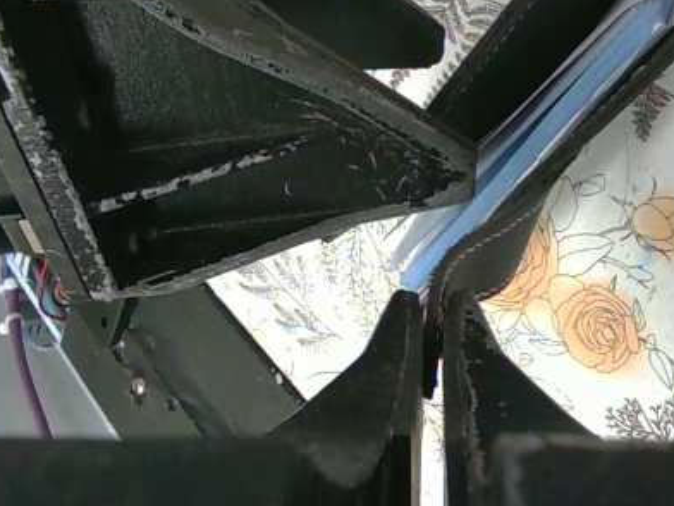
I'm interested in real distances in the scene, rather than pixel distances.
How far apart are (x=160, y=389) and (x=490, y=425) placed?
0.342m

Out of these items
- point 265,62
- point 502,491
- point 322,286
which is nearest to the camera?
point 502,491

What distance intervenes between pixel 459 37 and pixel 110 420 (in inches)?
11.98

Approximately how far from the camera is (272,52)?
0.436ft

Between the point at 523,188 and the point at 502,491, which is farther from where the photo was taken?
the point at 523,188

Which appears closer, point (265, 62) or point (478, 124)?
point (265, 62)

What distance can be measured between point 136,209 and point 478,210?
75 millimetres

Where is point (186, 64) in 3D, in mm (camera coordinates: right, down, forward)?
(-27, -34, 138)

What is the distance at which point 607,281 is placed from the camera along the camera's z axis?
0.723 feet

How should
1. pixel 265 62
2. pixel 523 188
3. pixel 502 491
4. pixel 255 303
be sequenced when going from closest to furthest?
pixel 502 491, pixel 265 62, pixel 523 188, pixel 255 303

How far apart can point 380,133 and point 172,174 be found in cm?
4.1

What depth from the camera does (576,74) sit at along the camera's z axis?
0.492 feet

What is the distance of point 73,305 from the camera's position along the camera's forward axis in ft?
1.491

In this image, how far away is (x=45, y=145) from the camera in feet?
0.432

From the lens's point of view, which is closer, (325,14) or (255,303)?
(325,14)

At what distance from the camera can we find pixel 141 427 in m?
0.416

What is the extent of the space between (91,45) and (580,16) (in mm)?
103

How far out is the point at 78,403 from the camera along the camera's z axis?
469mm

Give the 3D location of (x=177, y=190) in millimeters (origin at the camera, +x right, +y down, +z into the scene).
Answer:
(-32, -13, 156)

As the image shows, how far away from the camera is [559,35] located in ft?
0.546

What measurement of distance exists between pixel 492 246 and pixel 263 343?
0.582 ft

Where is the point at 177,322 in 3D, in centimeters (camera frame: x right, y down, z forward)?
(-7.7, 3.4, 38.7)

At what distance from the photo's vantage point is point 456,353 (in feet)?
0.343
